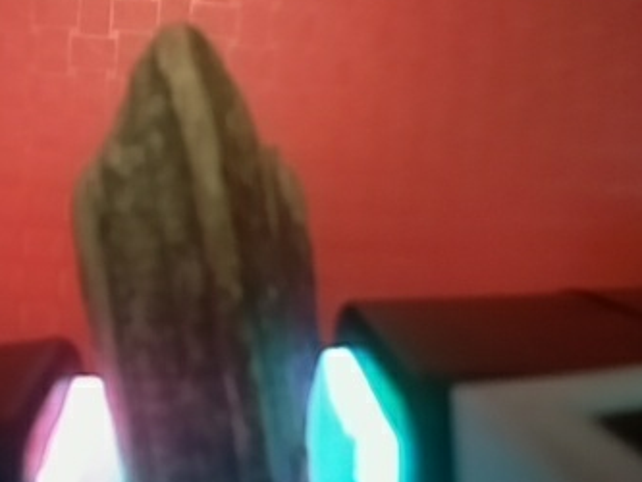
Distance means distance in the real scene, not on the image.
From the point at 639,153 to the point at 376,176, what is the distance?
6.0cm

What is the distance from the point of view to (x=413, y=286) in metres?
0.145

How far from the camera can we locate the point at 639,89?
14.7 cm

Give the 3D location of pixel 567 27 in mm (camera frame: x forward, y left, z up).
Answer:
(142, -54, 46)

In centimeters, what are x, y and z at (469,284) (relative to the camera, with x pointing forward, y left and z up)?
(14.8, -3.2, -0.9)

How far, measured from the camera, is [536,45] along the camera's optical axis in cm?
14.1

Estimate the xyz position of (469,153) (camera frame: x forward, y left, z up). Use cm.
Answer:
(14.3, -3.2, 1.9)

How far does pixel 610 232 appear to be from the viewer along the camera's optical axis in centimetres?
15.1

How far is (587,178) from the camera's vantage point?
0.149 m

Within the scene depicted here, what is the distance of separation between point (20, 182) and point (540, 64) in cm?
11.5

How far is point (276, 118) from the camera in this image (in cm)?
13.3

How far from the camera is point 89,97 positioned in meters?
0.125

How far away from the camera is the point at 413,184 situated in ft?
0.464

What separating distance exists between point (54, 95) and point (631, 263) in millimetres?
131

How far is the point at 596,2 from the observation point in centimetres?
14.2
